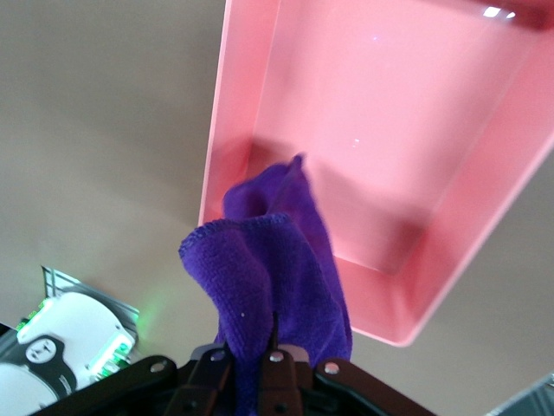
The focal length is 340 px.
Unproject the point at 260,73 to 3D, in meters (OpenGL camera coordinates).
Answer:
(-0.018, 0.135, -0.333)

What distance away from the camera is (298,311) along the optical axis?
0.468ft

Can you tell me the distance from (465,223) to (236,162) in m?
0.233

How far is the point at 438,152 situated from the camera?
1.122 feet

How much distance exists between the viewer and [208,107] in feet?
1.246

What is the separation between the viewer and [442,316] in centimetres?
44.1

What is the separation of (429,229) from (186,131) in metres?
0.305

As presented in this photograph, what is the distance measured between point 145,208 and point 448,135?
395 mm

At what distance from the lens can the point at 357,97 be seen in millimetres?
335

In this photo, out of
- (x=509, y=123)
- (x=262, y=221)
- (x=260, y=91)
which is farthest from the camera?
(x=260, y=91)

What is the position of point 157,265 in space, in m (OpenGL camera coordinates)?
(-0.193, -0.089, -0.532)

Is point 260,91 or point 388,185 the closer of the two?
point 260,91

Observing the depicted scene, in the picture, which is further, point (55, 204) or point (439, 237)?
point (55, 204)

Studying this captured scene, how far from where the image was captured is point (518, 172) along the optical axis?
25.3 cm

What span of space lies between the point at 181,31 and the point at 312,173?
0.205m

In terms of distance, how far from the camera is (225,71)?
259 mm

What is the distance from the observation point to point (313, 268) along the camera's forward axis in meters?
0.148

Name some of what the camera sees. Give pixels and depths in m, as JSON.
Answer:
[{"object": "purple cloth", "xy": [276, 269], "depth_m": 0.141}, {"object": "pink bin", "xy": [389, 131], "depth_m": 0.344}]
